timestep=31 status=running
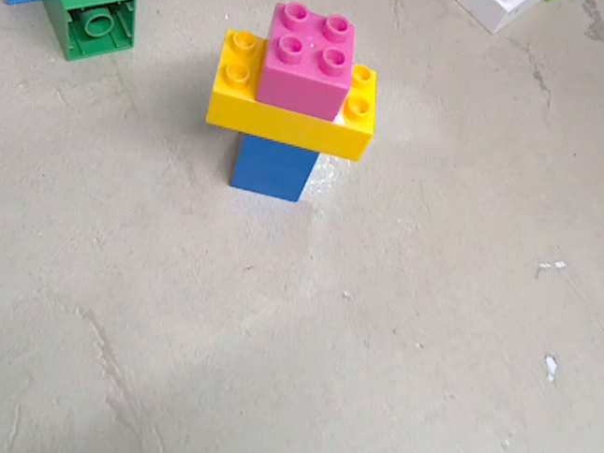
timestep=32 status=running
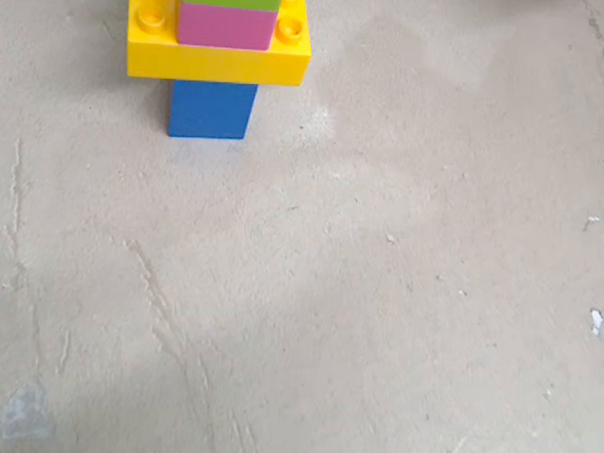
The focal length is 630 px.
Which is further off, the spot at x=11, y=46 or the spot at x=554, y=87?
The spot at x=554, y=87.
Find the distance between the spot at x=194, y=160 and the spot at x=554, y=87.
~0.190 m.
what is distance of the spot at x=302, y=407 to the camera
~0.228 m.
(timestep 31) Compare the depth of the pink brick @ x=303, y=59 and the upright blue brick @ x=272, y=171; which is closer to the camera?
The pink brick.
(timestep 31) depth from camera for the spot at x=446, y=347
~0.267 m.
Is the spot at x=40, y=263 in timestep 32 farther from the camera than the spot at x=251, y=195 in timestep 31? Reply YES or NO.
NO.
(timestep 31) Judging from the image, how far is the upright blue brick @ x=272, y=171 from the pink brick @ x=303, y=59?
~0.058 m.
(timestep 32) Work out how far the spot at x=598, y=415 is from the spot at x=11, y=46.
~0.273 m.
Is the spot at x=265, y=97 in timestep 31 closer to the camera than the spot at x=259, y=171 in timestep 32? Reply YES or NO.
YES.
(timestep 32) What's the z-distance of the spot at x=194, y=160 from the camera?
~0.254 m.
